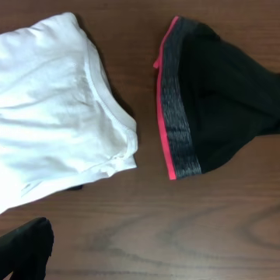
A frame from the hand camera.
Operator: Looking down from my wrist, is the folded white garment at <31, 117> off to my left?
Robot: yep
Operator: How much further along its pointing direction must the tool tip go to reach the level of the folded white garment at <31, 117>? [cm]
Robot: 21 cm
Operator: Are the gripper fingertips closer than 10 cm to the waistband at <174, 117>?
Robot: nope
